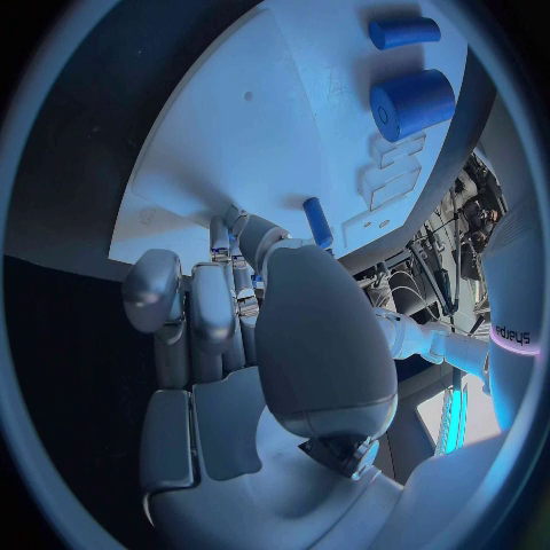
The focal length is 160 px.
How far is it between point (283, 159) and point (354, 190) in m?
0.110

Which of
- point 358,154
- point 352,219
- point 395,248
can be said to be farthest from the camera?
point 395,248

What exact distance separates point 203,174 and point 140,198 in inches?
2.57

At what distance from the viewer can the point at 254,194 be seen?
116 mm

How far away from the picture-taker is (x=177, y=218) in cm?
12.8

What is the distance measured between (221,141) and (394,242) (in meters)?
0.556

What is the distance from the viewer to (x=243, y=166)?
9.3cm

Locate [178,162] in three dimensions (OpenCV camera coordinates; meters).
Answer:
(-0.055, -0.053, 0.073)

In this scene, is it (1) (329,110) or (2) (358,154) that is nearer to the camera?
(1) (329,110)

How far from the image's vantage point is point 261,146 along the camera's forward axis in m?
0.084

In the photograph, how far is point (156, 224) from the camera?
12.4 centimetres

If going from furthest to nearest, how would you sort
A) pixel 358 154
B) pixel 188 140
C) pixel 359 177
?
pixel 359 177 > pixel 358 154 > pixel 188 140

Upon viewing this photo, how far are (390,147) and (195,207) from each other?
0.175 metres

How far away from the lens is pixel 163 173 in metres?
0.074

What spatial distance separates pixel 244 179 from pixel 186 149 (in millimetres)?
44

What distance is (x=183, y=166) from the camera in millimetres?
77

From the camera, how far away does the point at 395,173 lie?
115 mm

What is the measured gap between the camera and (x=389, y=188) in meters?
0.132

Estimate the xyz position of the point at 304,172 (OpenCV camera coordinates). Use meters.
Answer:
(0.027, -0.065, 0.111)

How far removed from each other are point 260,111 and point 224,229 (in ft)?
0.251

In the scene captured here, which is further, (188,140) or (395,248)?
(395,248)

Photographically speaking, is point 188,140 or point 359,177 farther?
point 359,177

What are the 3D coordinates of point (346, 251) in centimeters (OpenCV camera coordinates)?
(17.5, -4.2, 32.9)
